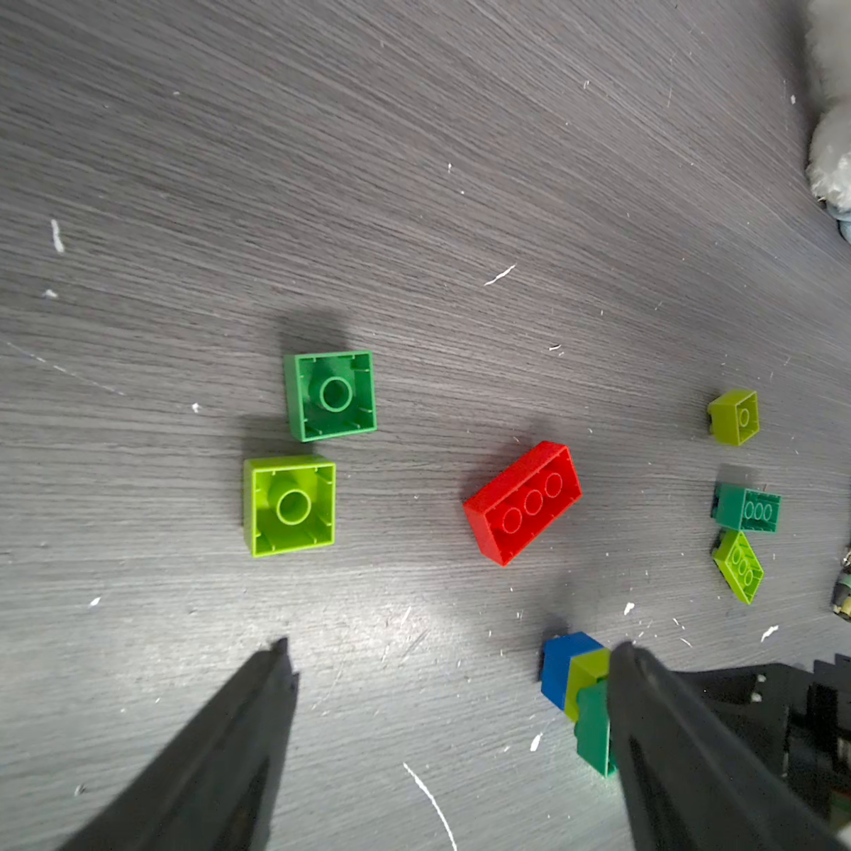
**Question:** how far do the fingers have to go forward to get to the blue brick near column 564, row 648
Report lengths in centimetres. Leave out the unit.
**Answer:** 13.1

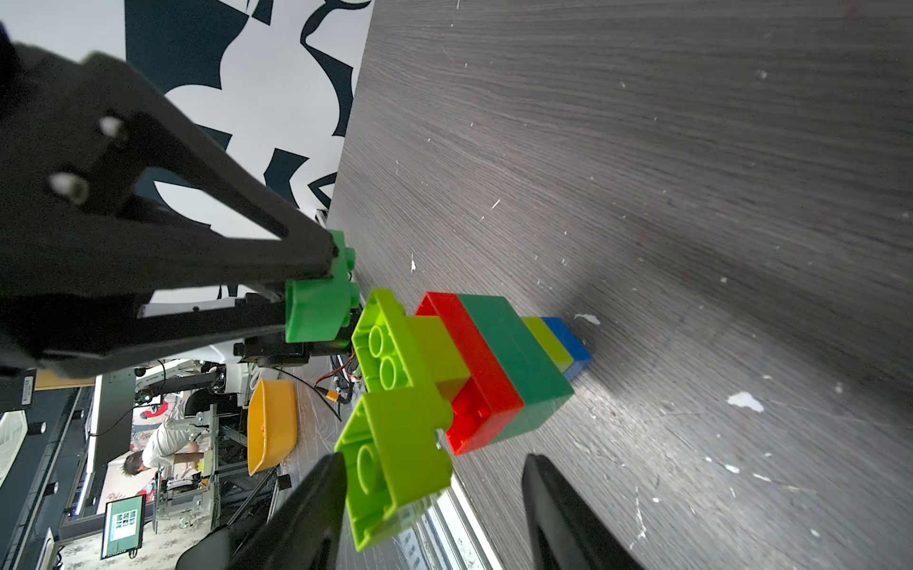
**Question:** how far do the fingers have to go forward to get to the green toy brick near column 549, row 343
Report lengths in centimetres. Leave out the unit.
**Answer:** 8.4

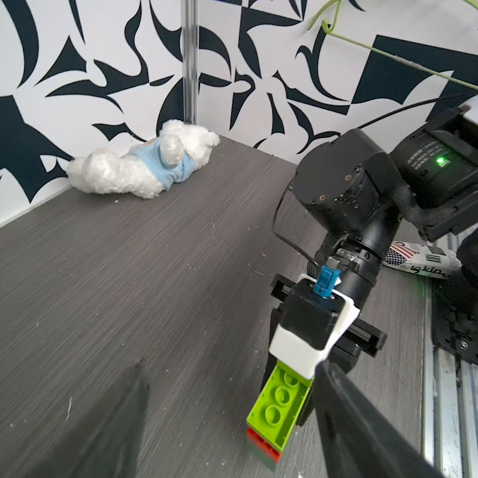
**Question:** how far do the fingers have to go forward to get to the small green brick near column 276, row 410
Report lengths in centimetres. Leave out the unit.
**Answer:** 6.6

